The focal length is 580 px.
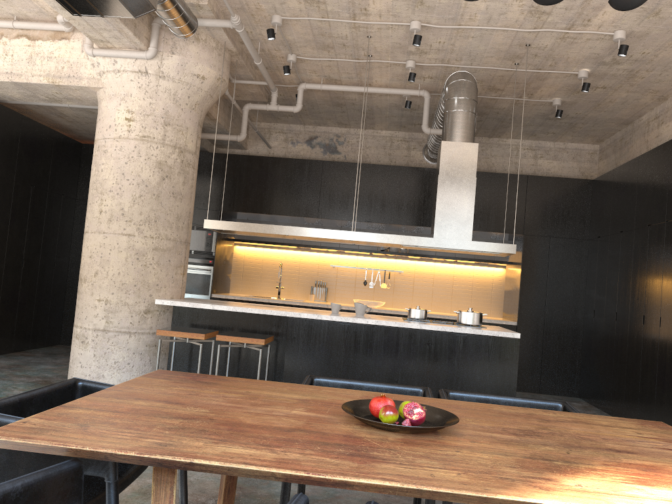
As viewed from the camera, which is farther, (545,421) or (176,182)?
(176,182)

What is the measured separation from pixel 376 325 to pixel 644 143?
4.58 meters

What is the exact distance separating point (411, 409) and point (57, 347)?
757cm

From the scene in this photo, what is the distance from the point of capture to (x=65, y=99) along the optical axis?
21.1ft

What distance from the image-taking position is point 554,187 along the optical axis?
26.8 feet

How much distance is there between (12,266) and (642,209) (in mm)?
7561

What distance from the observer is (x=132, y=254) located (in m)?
5.72

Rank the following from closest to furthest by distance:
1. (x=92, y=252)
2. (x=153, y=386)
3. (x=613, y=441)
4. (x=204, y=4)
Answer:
(x=613, y=441), (x=153, y=386), (x=204, y=4), (x=92, y=252)

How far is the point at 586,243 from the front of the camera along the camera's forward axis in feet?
26.5

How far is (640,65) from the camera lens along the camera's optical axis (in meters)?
6.06

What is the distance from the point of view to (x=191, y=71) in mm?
5843

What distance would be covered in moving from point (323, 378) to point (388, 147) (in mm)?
6696

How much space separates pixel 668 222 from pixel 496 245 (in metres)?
1.79

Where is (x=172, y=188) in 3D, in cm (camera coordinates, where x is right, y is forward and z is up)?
(-167, 593, 64)

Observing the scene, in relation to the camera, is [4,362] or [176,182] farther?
[4,362]

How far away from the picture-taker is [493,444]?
6.54 feet

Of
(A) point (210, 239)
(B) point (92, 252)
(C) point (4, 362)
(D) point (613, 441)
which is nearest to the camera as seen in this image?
(D) point (613, 441)

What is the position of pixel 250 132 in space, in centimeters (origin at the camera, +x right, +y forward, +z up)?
(-141, 961, 198)

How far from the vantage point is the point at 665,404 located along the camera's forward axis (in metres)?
5.58

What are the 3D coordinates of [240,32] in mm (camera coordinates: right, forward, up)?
(-909, 5542, 2090)

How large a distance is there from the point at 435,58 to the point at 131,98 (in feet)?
10.6

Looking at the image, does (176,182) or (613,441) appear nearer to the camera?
(613,441)

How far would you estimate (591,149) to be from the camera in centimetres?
915
